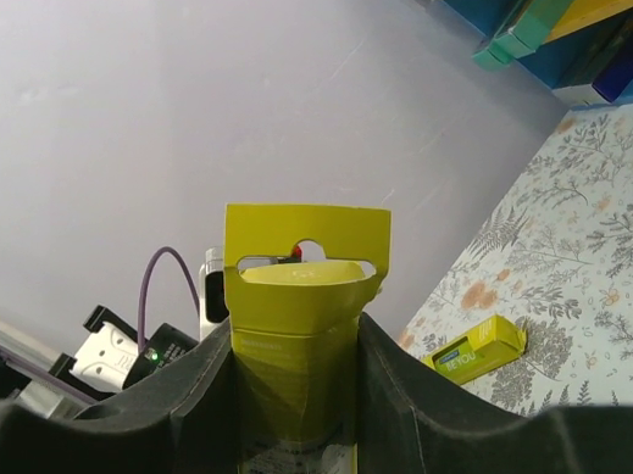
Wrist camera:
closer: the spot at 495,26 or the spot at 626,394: spot at 626,394
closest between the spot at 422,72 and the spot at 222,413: spot at 222,413
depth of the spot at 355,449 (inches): 5
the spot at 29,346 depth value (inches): 32
